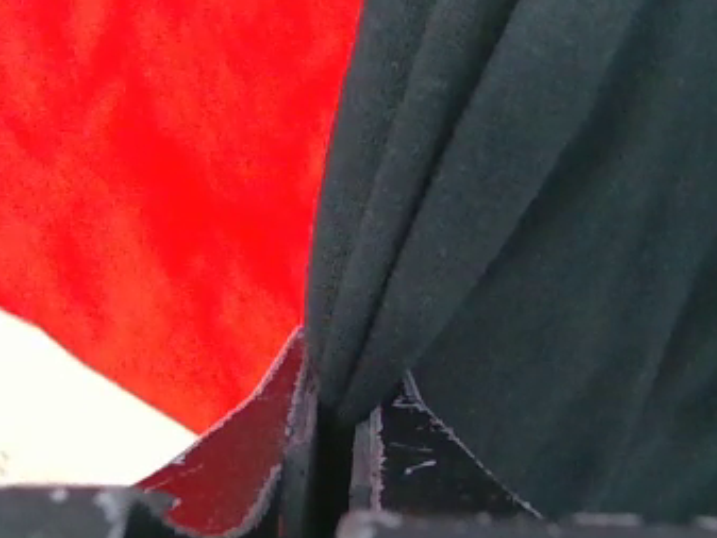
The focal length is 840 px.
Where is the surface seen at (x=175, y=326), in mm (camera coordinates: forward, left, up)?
(267, 58, -18)

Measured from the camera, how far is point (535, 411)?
7.55 inches

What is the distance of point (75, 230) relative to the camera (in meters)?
0.272

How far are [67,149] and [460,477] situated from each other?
0.723 feet

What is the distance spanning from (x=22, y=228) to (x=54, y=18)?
0.069 meters

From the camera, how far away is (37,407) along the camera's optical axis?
309 mm

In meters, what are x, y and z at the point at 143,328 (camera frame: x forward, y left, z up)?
(0.271, 0.069, -0.019)

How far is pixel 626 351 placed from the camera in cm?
19.5

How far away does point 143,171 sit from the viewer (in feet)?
0.855

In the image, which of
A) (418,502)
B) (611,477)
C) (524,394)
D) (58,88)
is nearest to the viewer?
(418,502)

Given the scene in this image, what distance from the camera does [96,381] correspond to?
30.1cm

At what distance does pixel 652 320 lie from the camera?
194 millimetres

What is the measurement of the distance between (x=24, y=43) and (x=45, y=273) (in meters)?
0.075

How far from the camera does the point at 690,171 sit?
18.3 centimetres

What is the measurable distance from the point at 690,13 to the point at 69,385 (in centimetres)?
24.0

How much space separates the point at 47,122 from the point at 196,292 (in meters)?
0.074

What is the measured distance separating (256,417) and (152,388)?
18.6 centimetres

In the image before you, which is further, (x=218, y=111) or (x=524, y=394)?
(x=218, y=111)

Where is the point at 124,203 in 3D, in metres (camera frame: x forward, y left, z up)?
(0.264, 0.074, 0.021)

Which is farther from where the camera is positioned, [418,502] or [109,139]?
[109,139]

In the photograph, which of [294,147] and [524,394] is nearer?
[524,394]

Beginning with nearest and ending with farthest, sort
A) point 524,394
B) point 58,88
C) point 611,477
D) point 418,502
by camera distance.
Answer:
1. point 418,502
2. point 524,394
3. point 611,477
4. point 58,88

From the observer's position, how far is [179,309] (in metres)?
0.264
